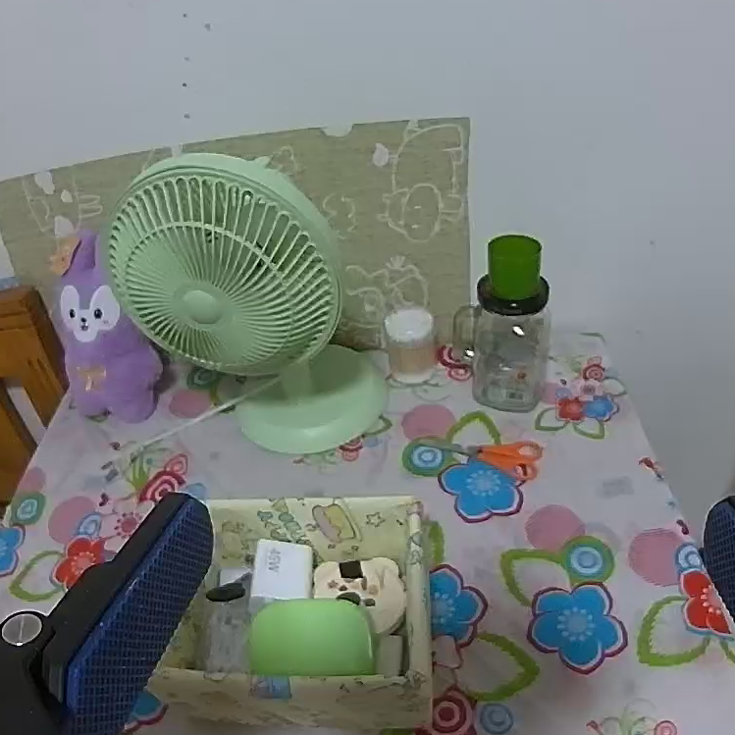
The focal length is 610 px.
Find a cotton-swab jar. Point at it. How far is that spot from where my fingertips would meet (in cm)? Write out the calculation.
Where the fingertips would meet: pixel (462, 494), depth ~ 12.9 cm
Cotton-swab jar: pixel (410, 344), depth ~ 66.9 cm
Forward = object depth - fingertip depth = 66.9 - 12.9 = 54.0 cm
Right of the fingertips ~ -5.3 cm
Down from the fingertips ~ -1.8 cm
Straight-line distance = sqrt(forward**2 + right**2 + down**2) = sqrt(54.0**2 + (-5.3)**2 + (-1.8)**2) = 54.3 cm
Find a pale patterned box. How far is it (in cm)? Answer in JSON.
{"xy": [305, 700], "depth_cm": 31.8}
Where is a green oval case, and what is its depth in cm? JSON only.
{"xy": [310, 639], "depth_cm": 36.9}
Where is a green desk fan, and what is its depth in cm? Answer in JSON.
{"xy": [236, 286], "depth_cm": 44.4}
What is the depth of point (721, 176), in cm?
68.3
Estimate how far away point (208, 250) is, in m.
0.424
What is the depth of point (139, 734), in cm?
34.4
